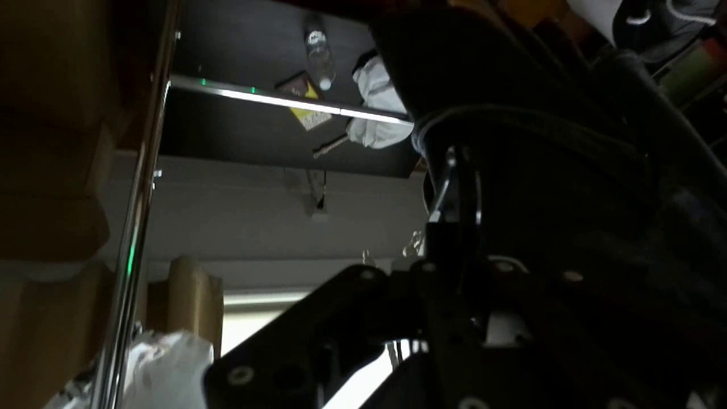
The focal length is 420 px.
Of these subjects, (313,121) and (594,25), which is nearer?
(313,121)

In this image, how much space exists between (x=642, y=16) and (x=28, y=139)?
5.983 ft

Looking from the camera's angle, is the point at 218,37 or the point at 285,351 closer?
the point at 285,351

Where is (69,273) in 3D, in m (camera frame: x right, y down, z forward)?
(-0.860, 0.197, 1.210)

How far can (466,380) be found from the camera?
0.074 metres

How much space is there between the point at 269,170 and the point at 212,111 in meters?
0.688

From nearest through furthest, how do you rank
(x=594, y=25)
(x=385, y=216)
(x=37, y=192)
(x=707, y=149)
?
1. (x=707, y=149)
2. (x=37, y=192)
3. (x=594, y=25)
4. (x=385, y=216)

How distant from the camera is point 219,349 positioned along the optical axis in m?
1.216

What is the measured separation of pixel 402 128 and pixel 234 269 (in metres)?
0.768

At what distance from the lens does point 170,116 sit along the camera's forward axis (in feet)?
4.034

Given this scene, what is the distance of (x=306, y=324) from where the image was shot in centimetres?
9.9

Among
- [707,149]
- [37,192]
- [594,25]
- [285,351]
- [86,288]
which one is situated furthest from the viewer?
[594,25]

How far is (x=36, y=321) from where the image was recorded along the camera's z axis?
1.107 meters

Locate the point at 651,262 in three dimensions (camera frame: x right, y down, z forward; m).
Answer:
(0.411, 0.082, 0.601)

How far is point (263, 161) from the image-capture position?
1.449 m

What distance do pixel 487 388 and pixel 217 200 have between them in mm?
1743

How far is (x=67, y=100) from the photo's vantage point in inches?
42.27

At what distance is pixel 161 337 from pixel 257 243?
47.13 inches

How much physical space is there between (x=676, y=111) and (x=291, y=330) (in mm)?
786

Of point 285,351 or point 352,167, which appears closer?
point 285,351

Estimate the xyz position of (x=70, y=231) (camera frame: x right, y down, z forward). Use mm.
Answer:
(-780, 68, 1101)

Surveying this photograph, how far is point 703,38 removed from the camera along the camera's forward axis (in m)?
1.641

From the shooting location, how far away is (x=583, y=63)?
2.781ft
